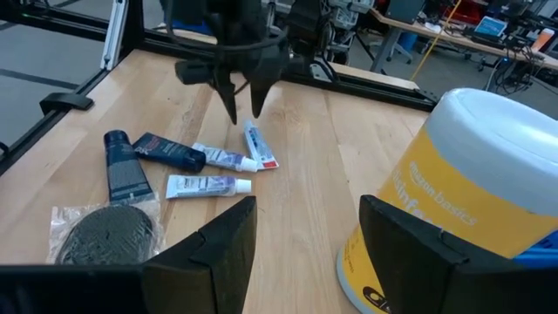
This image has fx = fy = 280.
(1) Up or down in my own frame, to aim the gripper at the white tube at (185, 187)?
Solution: down
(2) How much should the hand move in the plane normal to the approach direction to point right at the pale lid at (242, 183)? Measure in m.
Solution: 0.059 m left / 0.099 m down
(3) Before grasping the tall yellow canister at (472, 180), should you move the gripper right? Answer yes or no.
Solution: yes
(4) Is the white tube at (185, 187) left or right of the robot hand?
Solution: left
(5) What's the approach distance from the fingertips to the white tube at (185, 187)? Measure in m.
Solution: 0.208 m
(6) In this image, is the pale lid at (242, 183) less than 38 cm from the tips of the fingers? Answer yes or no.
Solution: yes
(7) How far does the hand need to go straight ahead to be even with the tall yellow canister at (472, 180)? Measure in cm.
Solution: 6.0 cm
